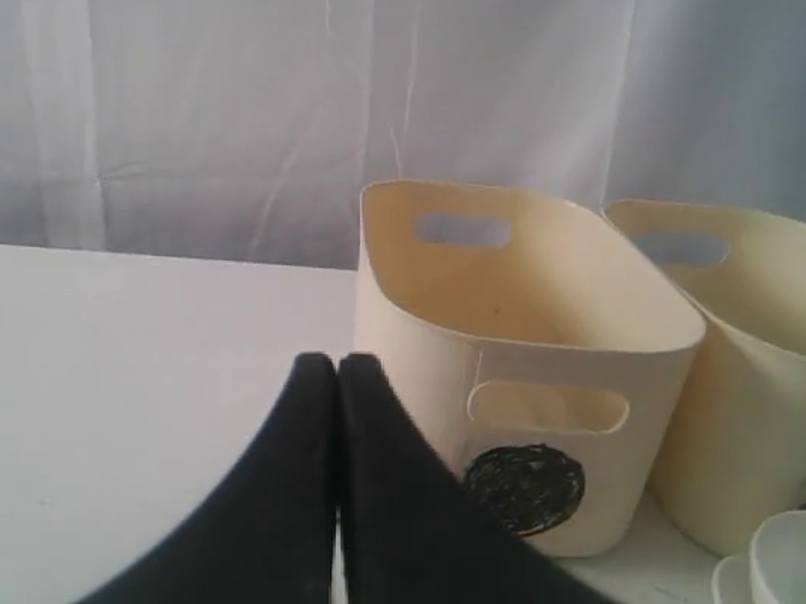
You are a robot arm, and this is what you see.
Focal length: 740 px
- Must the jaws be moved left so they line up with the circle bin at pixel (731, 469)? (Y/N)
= N.
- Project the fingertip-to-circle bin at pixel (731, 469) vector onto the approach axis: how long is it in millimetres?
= 232
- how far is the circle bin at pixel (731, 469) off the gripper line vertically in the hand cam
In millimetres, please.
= 205 down
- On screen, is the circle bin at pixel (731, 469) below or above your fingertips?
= Below.
